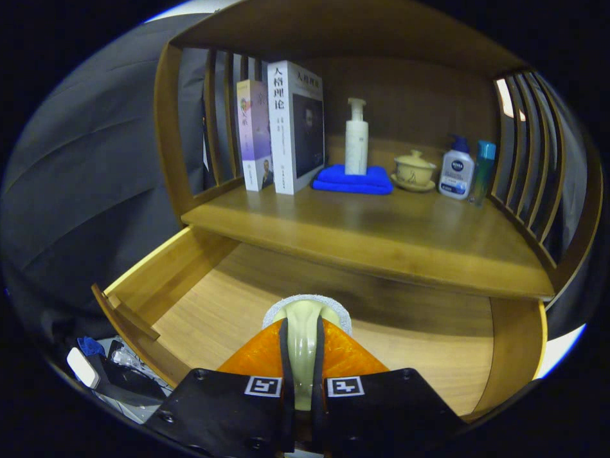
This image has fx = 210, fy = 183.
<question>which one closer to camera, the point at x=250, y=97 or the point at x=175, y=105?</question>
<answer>point at x=175, y=105</answer>
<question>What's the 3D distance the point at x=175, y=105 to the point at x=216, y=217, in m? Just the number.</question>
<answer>0.212</answer>
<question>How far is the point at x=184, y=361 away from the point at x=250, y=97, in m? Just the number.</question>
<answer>0.449</answer>
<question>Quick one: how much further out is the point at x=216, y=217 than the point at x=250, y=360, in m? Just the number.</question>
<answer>0.200</answer>
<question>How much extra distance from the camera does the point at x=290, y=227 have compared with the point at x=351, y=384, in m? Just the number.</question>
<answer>0.187</answer>
